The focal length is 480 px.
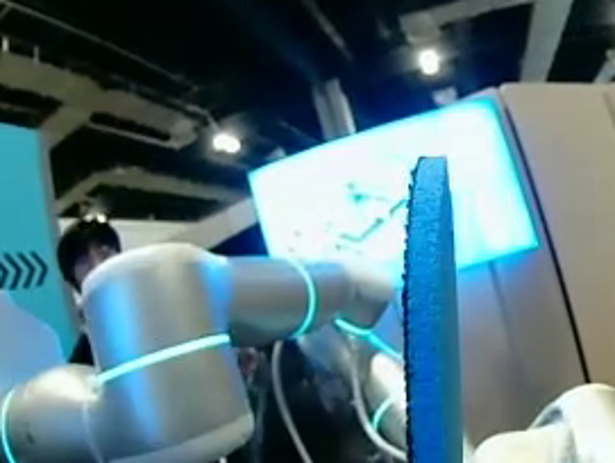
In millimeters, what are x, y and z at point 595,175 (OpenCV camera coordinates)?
(1246, -299, 1847)

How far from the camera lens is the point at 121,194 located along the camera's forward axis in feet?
19.133

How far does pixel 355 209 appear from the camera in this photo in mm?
1890

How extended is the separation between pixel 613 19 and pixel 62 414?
6.434 meters

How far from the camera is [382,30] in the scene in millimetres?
5065

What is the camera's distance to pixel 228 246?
257.0cm

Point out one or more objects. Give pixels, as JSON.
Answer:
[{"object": "insole", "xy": [430, 457]}]

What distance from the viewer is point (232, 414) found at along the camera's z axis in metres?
0.370

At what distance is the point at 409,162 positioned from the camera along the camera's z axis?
1845 mm

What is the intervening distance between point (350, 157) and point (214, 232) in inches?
41.77

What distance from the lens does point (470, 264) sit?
1785mm

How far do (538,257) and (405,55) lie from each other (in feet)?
13.951

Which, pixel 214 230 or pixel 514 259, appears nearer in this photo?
pixel 514 259

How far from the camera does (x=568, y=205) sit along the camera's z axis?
1776 mm

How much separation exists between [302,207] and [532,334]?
1.068 metres

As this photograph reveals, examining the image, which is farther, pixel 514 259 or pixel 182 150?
pixel 182 150

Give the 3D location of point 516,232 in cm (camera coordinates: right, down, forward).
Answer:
(80.4, -1.2, 173.8)

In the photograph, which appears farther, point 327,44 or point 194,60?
point 327,44
